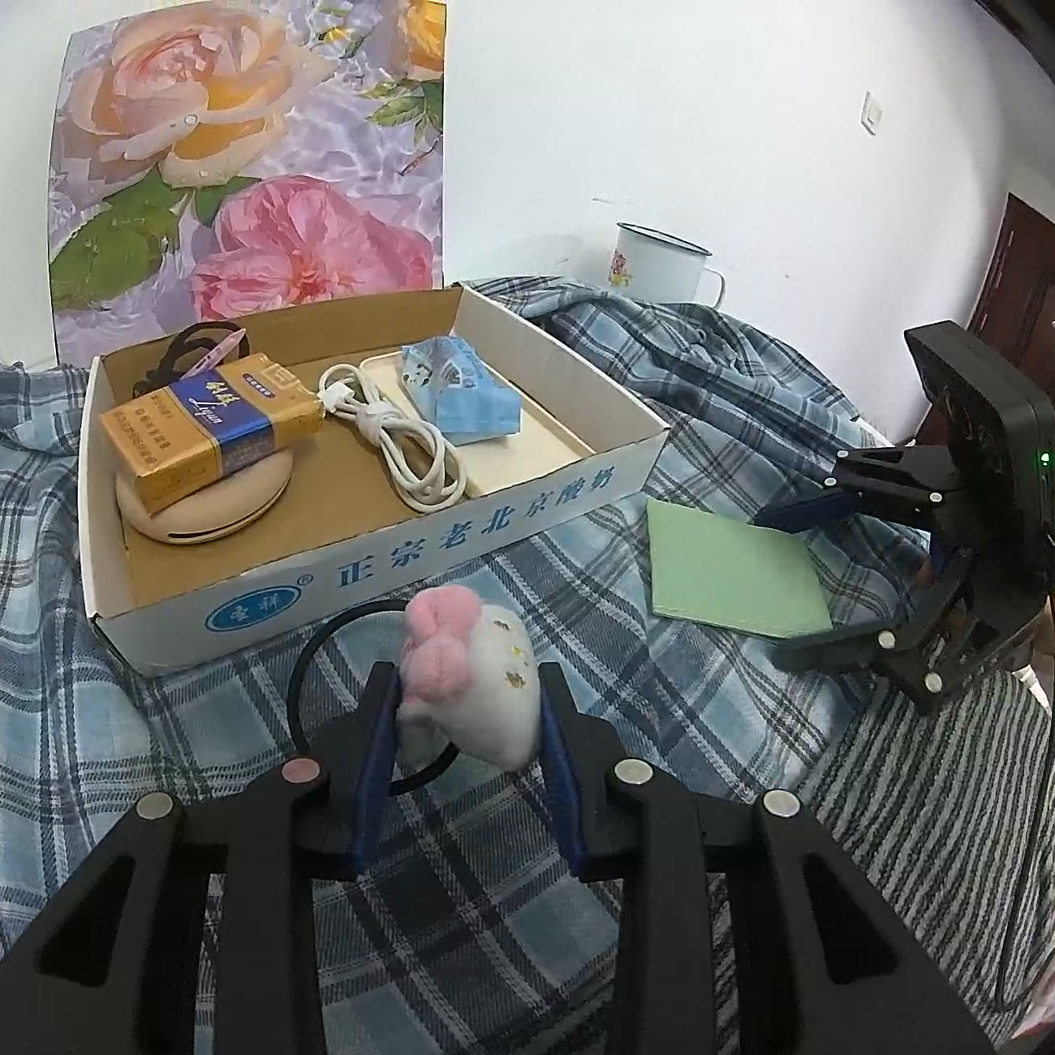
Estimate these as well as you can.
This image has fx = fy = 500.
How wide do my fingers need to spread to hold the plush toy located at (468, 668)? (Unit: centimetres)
3.0 centimetres.
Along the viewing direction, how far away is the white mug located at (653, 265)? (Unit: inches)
16.4 inches.
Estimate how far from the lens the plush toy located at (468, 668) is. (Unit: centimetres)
10.2 centimetres.
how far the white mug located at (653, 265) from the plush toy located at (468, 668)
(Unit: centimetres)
47.7 centimetres.
